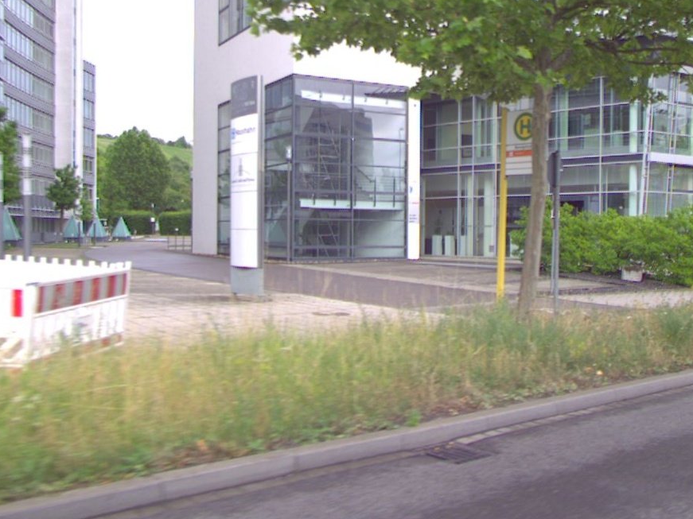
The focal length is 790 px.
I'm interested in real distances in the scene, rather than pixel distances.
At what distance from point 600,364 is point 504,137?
513 centimetres

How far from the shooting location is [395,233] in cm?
3662

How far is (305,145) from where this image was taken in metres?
36.9

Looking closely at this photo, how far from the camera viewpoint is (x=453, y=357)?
7830mm

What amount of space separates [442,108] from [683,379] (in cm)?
3443

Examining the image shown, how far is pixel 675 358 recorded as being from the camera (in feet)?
30.6

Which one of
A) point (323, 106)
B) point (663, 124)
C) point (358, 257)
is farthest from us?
point (323, 106)

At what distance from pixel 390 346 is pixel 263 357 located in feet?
6.37

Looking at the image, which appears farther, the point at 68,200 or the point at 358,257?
the point at 68,200

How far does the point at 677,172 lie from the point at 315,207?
604 inches

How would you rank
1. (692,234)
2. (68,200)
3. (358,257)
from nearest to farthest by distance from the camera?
(692,234)
(358,257)
(68,200)

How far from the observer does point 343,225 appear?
1444 inches

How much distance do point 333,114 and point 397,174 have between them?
592cm

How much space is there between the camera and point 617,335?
9053mm

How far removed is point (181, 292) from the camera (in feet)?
56.6

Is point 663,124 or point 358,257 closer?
point 663,124

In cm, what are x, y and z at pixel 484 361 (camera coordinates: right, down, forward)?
(139, 98, 797)

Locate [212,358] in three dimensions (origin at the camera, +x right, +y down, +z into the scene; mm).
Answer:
(-1123, 800, 6662)

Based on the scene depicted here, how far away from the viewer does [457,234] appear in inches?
1497

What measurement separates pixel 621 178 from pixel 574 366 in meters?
27.8

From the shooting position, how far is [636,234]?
25.7m

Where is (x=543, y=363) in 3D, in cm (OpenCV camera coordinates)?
(213, 108, 857)

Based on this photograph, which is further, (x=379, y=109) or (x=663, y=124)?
(x=379, y=109)
